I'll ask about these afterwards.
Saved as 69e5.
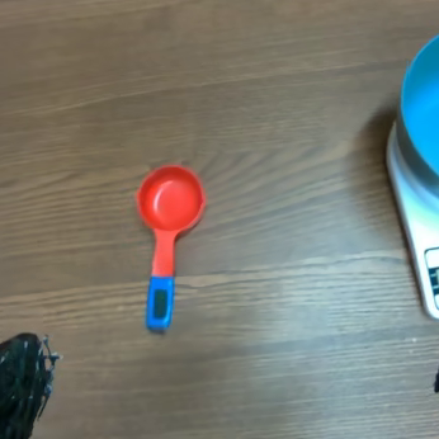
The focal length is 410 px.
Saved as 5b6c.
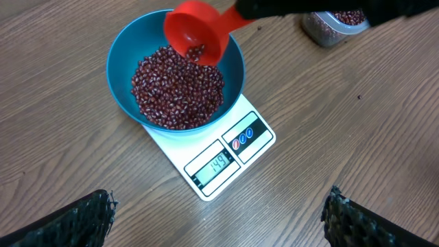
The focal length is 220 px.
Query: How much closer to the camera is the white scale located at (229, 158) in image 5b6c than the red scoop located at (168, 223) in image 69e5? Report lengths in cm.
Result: 6.1 centimeters
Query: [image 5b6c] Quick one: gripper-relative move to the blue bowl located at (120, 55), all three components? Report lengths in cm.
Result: 12.6 centimeters to the left / 2.6 centimeters up / 22.0 centimeters forward
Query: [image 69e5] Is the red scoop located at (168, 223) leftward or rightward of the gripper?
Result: Left
